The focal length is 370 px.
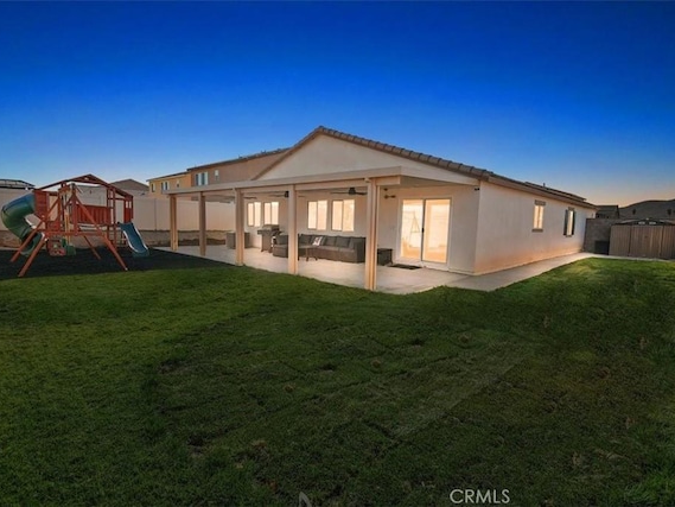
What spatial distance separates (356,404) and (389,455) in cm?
77

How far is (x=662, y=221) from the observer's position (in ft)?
59.6

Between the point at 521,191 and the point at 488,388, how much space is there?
34.9 ft

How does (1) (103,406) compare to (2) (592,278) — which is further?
(2) (592,278)

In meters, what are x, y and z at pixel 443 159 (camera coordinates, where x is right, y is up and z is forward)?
(3.02, 2.68, 10.42)

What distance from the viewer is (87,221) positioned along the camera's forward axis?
460 inches

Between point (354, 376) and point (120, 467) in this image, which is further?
point (354, 376)

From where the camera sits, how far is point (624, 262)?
14187mm

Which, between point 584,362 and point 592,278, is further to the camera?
point 592,278

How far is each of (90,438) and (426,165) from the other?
10119 mm

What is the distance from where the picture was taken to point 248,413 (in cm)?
314

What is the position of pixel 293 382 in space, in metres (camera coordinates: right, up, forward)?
(-0.45, -1.32, 3.75)

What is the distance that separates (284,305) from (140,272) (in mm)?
5410

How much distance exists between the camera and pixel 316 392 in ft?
11.6

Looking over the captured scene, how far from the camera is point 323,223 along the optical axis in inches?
607

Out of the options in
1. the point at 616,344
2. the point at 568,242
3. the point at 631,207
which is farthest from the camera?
the point at 631,207

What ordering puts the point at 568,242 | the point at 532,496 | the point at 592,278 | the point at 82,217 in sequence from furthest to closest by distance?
the point at 568,242 > the point at 82,217 > the point at 592,278 > the point at 532,496

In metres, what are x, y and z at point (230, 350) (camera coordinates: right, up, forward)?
(-1.34, -1.22, 4.63)

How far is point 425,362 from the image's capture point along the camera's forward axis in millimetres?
4333

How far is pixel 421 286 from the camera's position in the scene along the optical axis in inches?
345

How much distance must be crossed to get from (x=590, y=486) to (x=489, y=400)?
3.76ft

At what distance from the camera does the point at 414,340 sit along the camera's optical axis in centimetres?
511

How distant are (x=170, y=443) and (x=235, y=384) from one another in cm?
106
